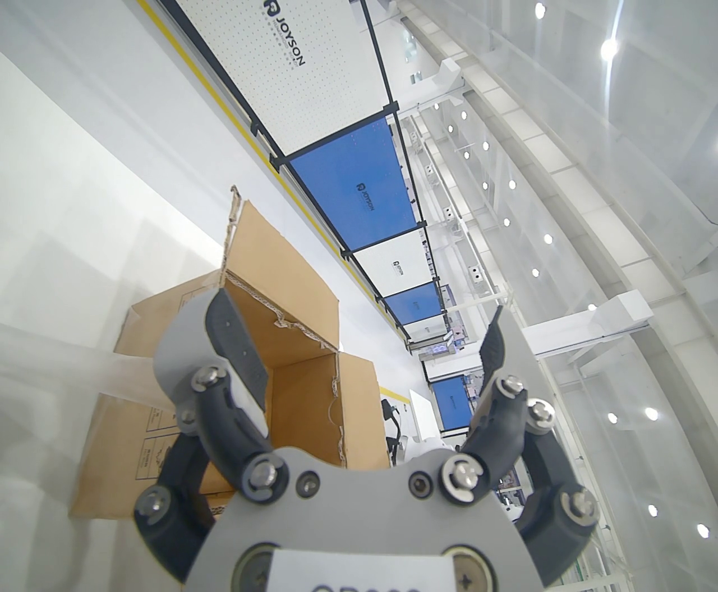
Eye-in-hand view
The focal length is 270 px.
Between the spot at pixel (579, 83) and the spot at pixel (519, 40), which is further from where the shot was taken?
the spot at pixel (519, 40)
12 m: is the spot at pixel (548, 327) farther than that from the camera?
no
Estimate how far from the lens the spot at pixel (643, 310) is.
5.41 m
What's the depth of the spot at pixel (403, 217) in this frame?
3.14 m
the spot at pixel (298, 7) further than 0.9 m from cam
yes
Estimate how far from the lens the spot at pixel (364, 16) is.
1.66 m
